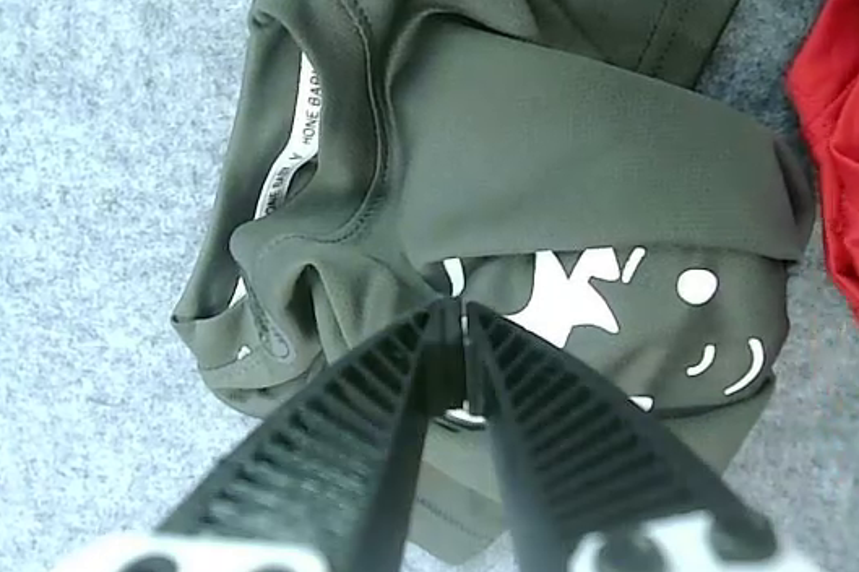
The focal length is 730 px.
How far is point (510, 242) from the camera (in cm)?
19.8
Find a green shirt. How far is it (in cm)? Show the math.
Position in the image: (525, 112)
Endpoints: (235, 118), (803, 251)
Size in pixels = √((803 − 235)² + (251 − 118)²) = 583 px
True size ≈ 15.8 cm
Distance from the camera = focal length × true size ÷ size in pixels = 730 × 15.8 ÷ 583 = 19.8 cm
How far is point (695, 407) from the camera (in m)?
0.208
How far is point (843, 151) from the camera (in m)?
0.199
